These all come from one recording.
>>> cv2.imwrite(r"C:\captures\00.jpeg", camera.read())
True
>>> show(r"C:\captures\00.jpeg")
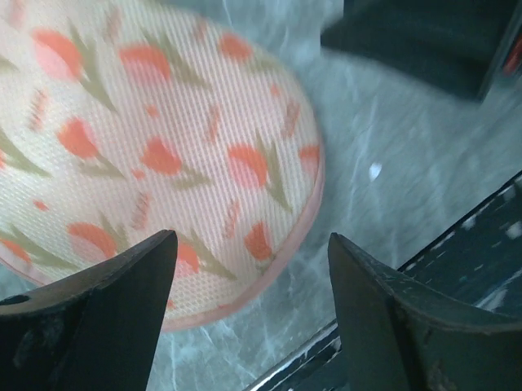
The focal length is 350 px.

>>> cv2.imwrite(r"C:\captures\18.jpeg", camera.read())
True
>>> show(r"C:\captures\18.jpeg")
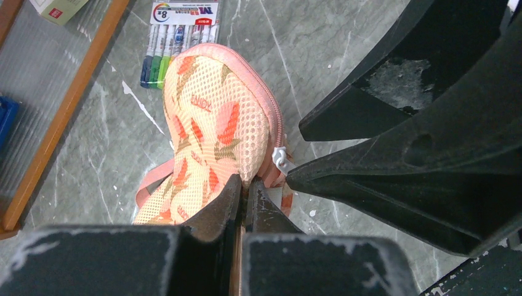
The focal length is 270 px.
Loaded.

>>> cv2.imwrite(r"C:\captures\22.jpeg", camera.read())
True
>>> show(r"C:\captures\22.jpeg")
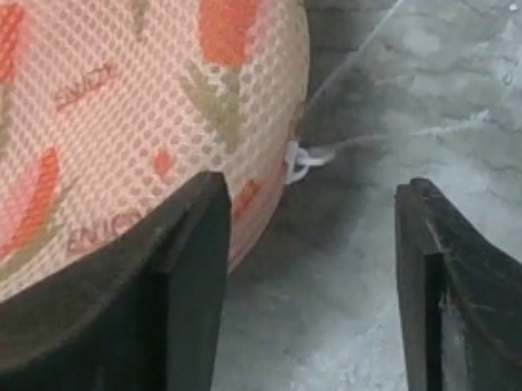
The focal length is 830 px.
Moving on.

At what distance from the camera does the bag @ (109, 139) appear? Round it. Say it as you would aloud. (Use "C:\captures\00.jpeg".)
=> nineteen centimetres
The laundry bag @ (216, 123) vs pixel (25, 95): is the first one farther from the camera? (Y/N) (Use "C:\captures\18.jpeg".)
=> N
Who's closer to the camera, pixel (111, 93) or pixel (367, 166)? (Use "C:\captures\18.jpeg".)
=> pixel (367, 166)
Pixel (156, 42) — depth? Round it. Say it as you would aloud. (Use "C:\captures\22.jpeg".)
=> twenty centimetres
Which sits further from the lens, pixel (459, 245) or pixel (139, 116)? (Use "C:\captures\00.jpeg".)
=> pixel (459, 245)
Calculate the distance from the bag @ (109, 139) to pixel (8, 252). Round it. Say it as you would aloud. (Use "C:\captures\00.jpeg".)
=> nine centimetres
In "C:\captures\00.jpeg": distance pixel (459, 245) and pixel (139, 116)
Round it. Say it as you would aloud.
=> twenty-five centimetres
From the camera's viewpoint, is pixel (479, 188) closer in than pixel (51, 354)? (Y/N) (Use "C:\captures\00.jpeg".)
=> N
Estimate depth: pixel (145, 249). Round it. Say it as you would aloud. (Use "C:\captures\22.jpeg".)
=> eleven centimetres
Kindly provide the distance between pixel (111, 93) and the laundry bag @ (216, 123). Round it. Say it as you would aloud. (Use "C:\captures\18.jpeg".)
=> twenty-nine centimetres
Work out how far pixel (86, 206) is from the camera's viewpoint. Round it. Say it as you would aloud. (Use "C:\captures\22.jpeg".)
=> twenty centimetres
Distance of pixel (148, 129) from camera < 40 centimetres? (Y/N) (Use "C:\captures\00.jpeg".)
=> Y
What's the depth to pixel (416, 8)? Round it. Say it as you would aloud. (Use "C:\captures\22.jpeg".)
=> twenty-one centimetres
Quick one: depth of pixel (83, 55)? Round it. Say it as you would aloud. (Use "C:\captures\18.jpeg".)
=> thirty-eight centimetres
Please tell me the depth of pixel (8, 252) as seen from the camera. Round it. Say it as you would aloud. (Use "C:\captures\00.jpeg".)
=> twenty centimetres
